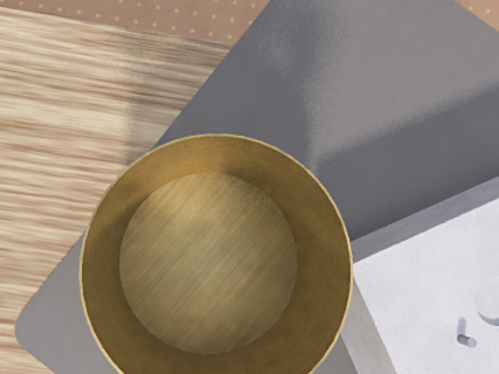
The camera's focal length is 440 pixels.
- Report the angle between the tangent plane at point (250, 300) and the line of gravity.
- about 90°
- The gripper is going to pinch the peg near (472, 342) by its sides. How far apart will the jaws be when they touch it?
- about 5 mm
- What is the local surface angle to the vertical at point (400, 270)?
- about 90°
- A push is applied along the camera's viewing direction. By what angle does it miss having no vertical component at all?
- about 79°
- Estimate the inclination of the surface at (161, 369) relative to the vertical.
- about 1°
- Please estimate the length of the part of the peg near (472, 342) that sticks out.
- about 9 mm
